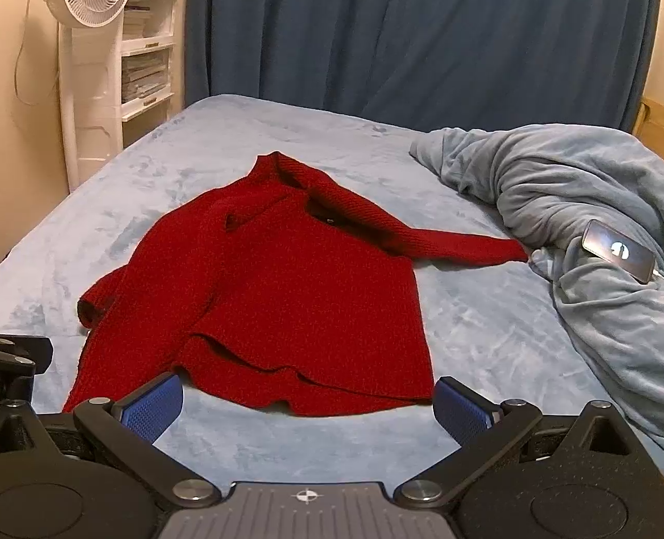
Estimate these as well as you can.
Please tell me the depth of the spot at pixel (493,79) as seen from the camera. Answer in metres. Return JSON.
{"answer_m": 1.37}

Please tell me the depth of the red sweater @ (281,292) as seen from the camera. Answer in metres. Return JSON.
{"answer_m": 0.50}

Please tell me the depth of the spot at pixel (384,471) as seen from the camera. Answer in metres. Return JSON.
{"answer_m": 0.36}

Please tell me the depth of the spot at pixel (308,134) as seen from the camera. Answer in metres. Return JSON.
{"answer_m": 1.23}

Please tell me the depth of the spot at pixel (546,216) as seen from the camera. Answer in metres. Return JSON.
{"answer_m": 0.75}

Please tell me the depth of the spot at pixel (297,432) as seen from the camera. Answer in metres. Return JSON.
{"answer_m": 0.37}

